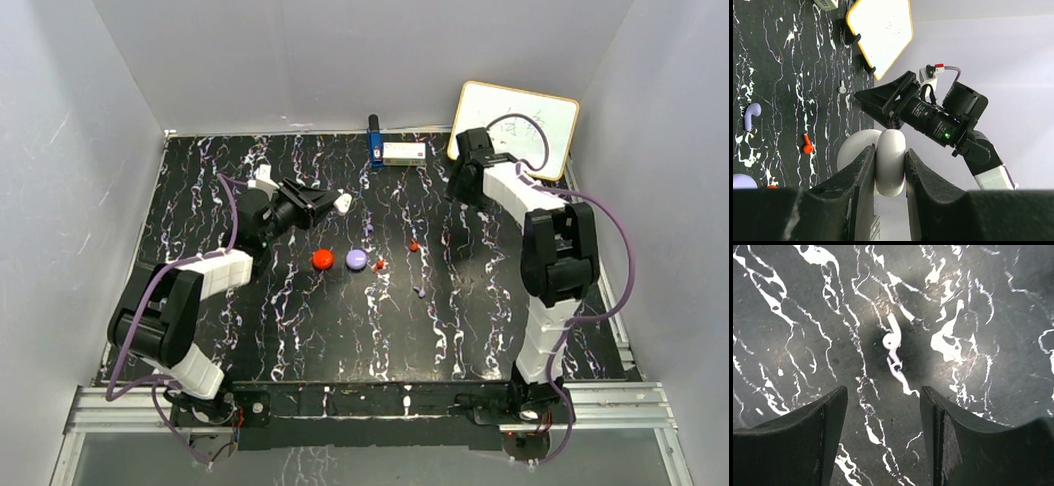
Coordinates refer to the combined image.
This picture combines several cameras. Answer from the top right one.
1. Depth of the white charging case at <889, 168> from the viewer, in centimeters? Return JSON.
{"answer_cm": 12.9}
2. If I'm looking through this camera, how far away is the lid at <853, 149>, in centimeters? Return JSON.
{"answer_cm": 15.6}
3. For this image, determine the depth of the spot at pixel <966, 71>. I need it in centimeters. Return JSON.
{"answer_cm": 74.9}
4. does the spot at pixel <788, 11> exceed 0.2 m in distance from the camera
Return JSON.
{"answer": true}
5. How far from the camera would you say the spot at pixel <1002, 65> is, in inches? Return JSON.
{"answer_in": 28.6}
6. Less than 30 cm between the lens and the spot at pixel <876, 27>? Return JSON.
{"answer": false}
